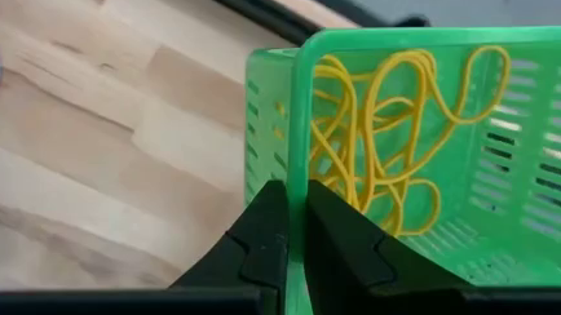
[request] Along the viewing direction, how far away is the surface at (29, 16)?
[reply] Approx. 31.6 centimetres
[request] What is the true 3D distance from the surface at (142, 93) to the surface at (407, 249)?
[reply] Approx. 30.9 centimetres
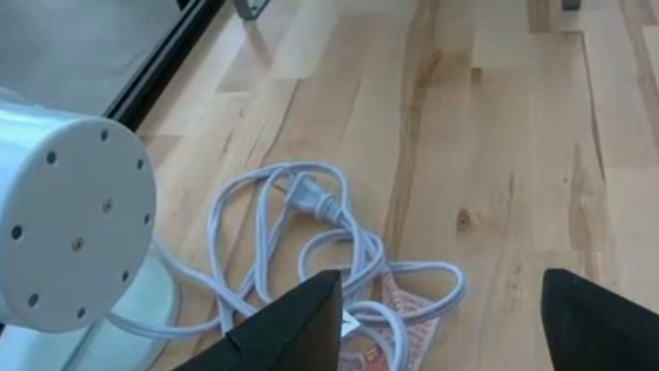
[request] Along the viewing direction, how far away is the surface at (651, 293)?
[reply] Approx. 25.3 centimetres
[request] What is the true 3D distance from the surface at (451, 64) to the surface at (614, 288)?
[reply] Approx. 22.9 centimetres
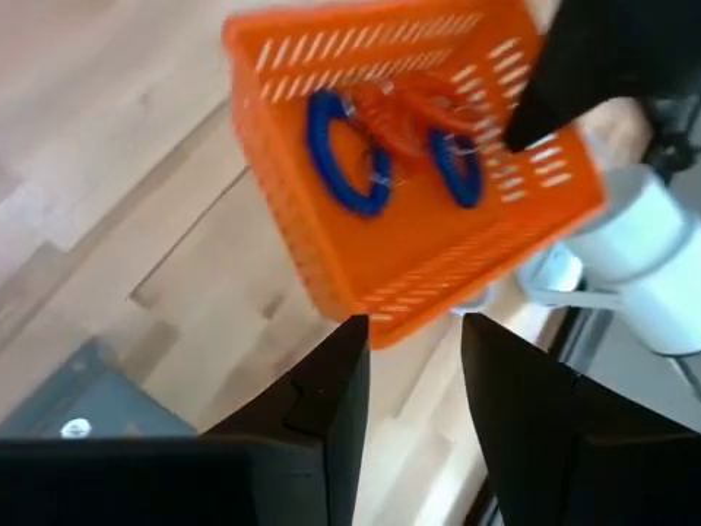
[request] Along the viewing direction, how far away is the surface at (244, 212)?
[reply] Approx. 35.9 centimetres
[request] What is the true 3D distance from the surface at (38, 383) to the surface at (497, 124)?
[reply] Approx. 30.6 centimetres
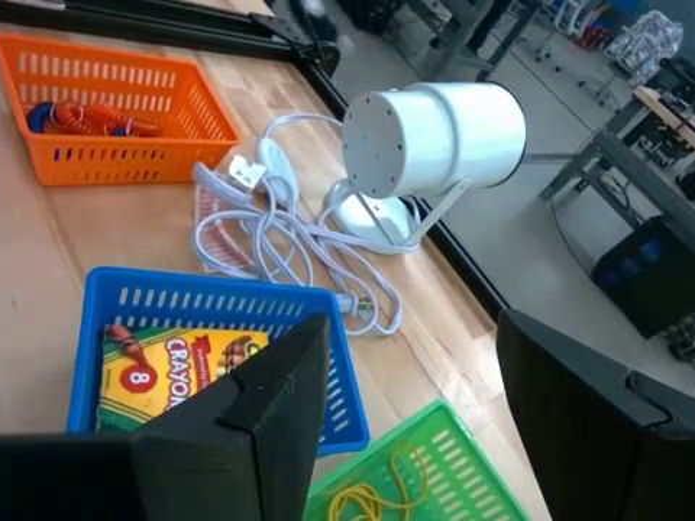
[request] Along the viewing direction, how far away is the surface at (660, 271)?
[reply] Approx. 225.2 centimetres
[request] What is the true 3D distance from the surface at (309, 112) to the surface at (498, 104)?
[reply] Approx. 25.6 centimetres
